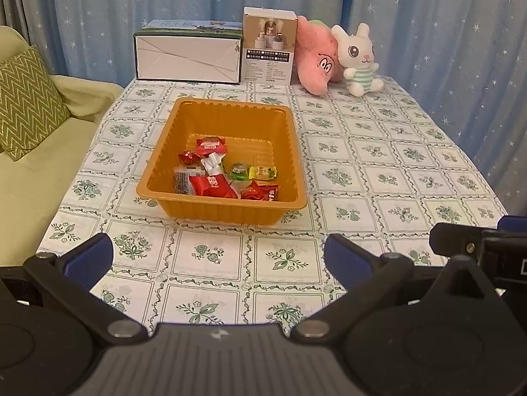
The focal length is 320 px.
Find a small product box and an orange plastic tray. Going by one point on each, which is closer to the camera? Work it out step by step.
Small product box: at (269, 47), depth ≈ 78.3 cm
Orange plastic tray: at (159, 148), depth ≈ 47.4 cm
Depths: 47.4 < 78.3
Answer: orange plastic tray
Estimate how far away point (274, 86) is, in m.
0.824
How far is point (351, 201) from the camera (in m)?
0.487
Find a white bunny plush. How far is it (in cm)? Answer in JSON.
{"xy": [357, 58], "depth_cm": 74.9}
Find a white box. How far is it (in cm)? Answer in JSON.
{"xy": [189, 55], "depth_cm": 79.1}
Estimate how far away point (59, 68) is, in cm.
142.1
